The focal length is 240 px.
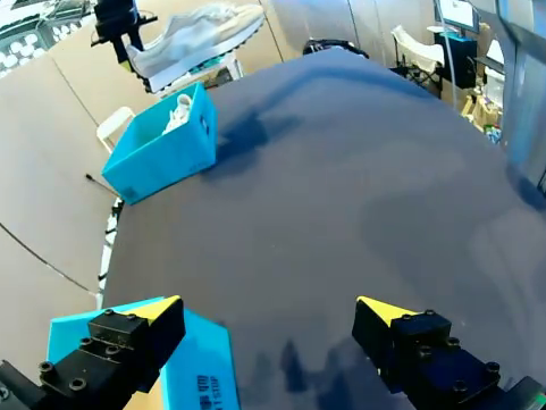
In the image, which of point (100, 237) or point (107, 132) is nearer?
point (100, 237)

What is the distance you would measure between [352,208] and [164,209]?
1.437 feet

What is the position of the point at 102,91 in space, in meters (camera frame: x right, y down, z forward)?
(-1.805, -1.225, 1.875)

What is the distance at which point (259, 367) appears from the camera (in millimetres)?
270

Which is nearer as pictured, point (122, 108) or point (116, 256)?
point (116, 256)

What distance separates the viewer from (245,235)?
42.3 centimetres

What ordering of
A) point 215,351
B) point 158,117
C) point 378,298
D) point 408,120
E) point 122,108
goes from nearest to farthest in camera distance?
1. point 215,351
2. point 378,298
3. point 408,120
4. point 158,117
5. point 122,108

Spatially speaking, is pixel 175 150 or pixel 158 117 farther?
pixel 158 117

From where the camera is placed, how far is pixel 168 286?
15.78 inches

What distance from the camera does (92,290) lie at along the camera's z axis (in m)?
1.33

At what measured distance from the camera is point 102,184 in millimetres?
1918

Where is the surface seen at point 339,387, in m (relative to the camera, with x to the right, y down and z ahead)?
(0.083, 0.222, 0.223)

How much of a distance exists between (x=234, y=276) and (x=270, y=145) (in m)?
0.33

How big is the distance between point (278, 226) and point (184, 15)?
428 mm

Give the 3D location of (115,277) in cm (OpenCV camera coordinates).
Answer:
(-37.3, 17.0, 46.2)

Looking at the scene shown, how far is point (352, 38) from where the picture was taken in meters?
1.84

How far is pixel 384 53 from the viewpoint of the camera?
6.206 feet

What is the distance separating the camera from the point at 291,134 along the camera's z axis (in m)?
0.58

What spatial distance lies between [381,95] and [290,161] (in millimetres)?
353

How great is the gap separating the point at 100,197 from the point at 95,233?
391 millimetres

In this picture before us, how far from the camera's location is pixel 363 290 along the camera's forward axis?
0.975 ft

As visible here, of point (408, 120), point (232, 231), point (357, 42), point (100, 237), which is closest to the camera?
point (232, 231)

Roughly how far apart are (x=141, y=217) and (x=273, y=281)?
16.52 inches
